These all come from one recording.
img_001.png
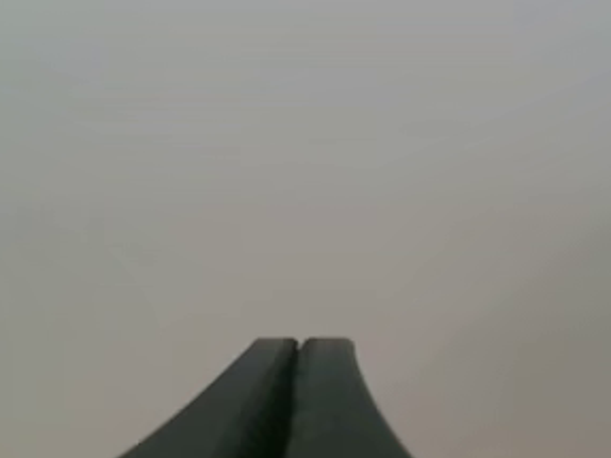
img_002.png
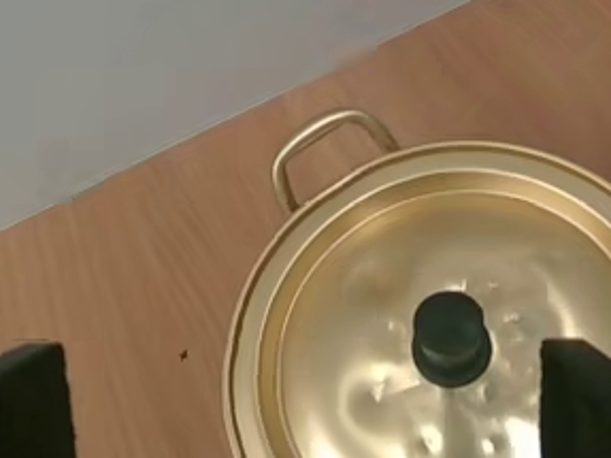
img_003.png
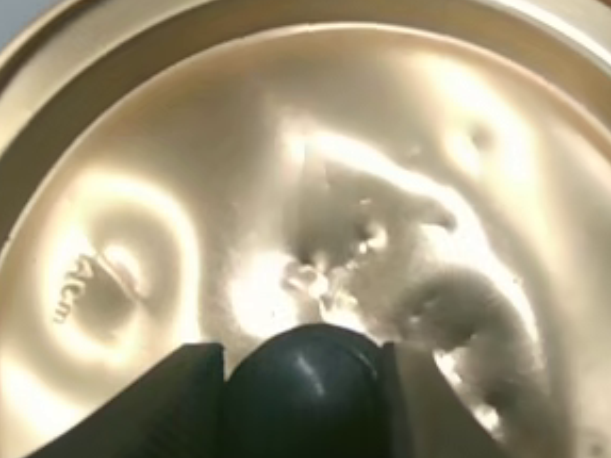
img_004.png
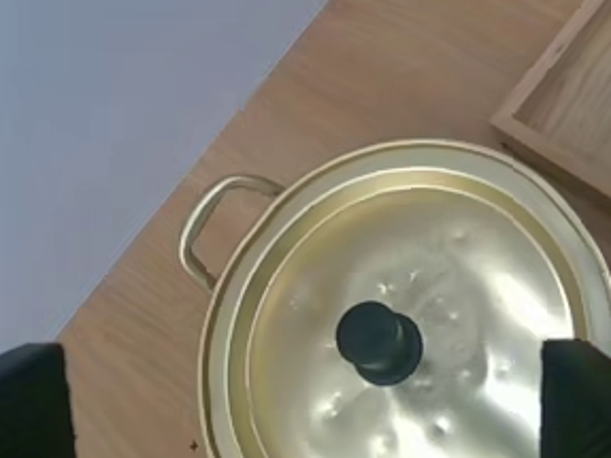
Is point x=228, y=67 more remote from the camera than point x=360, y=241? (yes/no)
yes
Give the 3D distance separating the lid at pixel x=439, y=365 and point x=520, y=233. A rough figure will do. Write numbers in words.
fifty-eight millimetres
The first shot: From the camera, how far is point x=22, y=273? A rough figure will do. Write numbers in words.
five hundred forty-six millimetres
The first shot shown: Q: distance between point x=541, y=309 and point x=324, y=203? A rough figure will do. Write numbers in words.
one hundred fifty-eight millimetres
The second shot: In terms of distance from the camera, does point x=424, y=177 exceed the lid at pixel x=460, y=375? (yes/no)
yes
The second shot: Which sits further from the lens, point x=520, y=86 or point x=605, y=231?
point x=520, y=86
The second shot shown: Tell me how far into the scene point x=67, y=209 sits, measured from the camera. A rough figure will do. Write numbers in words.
four hundred fifty-eight millimetres
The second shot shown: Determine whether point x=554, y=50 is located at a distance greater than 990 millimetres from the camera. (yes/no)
no
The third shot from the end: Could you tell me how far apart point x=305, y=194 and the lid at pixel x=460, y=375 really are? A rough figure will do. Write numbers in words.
one hundred sixty-nine millimetres
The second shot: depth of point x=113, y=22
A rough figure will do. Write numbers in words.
three hundred seventy-six millimetres
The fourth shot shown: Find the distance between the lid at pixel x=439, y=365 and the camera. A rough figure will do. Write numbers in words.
three hundred millimetres
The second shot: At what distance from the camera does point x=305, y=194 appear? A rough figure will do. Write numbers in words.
four hundred twenty-three millimetres
